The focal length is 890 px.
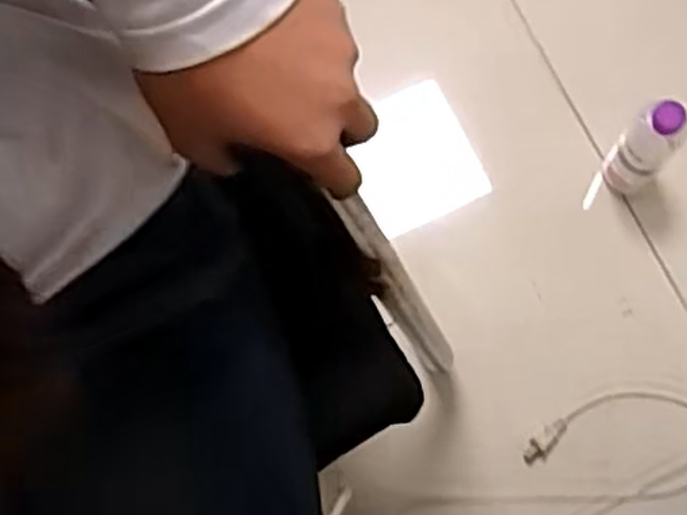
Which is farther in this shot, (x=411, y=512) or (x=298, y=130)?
(x=411, y=512)

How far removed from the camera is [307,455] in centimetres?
44.4

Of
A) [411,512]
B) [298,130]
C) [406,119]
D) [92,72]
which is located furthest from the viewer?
[406,119]

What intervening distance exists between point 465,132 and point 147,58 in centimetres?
69.6

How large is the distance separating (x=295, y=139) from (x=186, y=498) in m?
0.190

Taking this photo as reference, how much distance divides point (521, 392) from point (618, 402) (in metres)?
0.102

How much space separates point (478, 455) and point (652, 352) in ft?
0.703

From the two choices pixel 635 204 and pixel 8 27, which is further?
pixel 635 204

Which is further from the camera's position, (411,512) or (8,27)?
(411,512)

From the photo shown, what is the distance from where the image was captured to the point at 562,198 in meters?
0.979

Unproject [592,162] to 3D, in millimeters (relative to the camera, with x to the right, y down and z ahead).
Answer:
(287, -110, 990)

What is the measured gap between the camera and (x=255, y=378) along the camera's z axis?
450 mm

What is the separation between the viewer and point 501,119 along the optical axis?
99.8cm

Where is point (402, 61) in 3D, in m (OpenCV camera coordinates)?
(0.069, -0.223, 1.004)

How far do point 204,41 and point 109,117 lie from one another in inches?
3.48

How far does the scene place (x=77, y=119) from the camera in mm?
390

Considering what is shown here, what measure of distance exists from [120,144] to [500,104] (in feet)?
2.191

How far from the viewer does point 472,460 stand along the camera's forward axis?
90.4 centimetres

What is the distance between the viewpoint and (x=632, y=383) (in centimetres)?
90.3

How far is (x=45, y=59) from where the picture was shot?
383 millimetres

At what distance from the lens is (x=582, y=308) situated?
3.096 ft

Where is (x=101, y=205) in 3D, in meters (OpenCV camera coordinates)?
(-0.101, -0.023, 0.403)

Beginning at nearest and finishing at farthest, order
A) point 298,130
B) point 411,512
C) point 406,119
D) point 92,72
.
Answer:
point 298,130 < point 92,72 < point 411,512 < point 406,119
